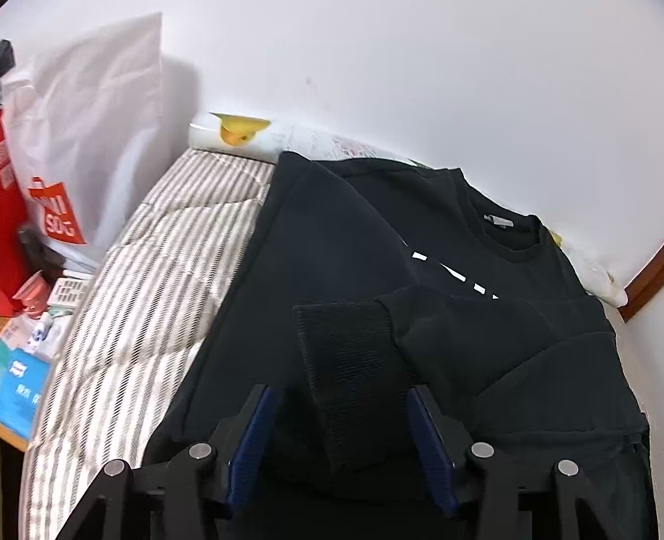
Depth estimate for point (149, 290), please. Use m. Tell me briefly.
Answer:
Its depth is about 0.174 m.
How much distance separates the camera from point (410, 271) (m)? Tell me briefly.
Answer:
Roughly 0.231 m.
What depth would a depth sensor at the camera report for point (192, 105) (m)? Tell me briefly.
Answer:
About 0.312 m from the camera.
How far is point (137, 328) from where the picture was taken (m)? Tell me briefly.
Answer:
Close to 0.154 m.
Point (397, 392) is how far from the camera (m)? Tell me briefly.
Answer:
Estimated at 0.137 m.
